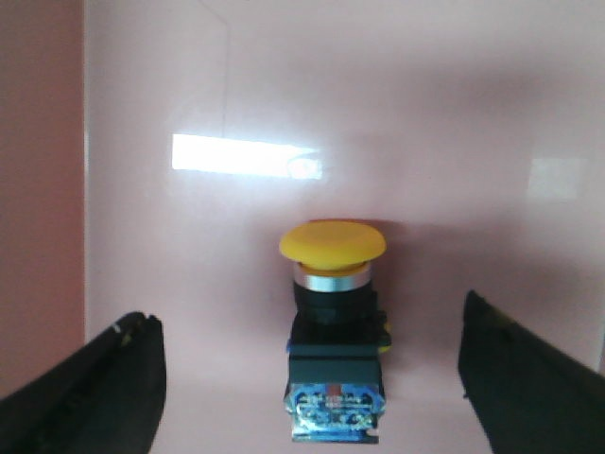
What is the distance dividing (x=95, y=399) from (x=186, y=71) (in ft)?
0.461

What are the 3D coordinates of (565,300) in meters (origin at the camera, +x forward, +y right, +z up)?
(0.192, 0.109, -0.034)

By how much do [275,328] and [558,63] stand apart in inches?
6.14

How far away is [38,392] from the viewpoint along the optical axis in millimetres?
80

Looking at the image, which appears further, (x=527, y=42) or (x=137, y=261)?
(x=137, y=261)

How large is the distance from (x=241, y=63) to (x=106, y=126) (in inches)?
2.49

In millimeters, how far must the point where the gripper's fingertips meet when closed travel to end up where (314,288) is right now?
54

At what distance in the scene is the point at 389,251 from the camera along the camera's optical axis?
19.6 cm

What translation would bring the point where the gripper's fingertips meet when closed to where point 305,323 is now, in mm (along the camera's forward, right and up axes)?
(60, -1, -8)

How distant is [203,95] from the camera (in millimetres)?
192

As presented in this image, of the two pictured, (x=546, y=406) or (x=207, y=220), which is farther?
(x=207, y=220)

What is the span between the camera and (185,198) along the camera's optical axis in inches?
7.86

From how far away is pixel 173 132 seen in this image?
0.642 ft

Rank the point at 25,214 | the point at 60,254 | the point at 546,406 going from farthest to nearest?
the point at 60,254
the point at 25,214
the point at 546,406

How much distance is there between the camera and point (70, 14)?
0.182 meters

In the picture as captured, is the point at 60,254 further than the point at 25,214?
Yes

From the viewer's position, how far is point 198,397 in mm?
214

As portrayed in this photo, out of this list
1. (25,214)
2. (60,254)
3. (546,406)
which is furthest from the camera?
(60,254)

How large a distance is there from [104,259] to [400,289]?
0.130 m

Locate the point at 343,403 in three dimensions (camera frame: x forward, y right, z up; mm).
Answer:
(176, 17, -70)

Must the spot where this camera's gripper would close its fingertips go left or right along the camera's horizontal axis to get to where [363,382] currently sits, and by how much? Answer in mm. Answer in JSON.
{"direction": "right", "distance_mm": 21}

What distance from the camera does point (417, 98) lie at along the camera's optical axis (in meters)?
0.185

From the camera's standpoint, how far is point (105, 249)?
20.6 cm

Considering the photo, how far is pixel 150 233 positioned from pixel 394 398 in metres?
0.129

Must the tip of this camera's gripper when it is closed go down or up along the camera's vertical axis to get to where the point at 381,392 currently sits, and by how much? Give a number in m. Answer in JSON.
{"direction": "down", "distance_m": 0.034}

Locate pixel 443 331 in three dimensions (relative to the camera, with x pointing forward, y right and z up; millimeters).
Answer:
(200, 62, -49)
